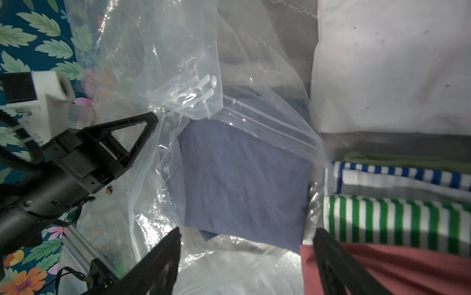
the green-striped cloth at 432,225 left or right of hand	right
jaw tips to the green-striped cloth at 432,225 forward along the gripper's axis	0.7 in
